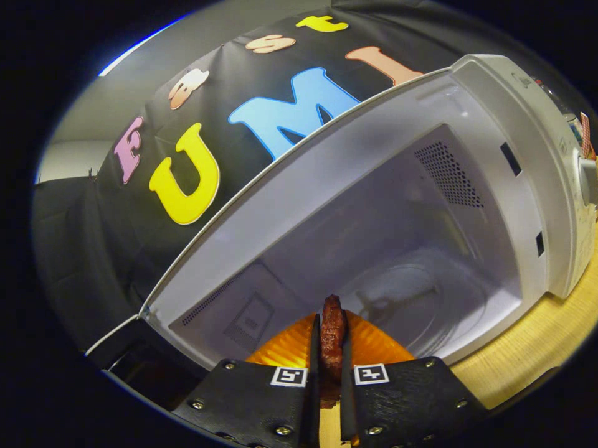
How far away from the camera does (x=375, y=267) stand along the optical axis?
339mm

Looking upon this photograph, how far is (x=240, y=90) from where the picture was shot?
0.512m

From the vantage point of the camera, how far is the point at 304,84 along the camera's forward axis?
468mm

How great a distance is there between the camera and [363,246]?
13.14 inches

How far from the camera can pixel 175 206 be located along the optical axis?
582 mm

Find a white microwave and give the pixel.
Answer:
(524, 143)

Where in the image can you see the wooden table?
(555, 330)

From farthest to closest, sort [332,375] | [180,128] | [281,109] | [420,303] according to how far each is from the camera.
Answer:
[180,128] → [281,109] → [420,303] → [332,375]

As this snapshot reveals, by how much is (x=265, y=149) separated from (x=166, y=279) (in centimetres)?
46.4

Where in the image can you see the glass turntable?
(424, 298)

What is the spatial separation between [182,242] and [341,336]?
63.6cm

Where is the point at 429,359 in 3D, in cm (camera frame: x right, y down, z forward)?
(5.1, 6.5, 5.3)

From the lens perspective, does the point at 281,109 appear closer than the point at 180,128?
Yes

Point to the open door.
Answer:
(131, 348)

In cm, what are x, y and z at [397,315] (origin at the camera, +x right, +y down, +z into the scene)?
(13.3, 14.7, 23.3)

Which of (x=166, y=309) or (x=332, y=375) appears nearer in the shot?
(x=332, y=375)

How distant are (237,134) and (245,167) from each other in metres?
0.123

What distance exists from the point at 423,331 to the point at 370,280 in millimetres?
156

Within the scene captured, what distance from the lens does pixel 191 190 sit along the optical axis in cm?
56.4

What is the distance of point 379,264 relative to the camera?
338 mm

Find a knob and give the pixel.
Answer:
(589, 180)

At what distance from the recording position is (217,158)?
1.764 ft
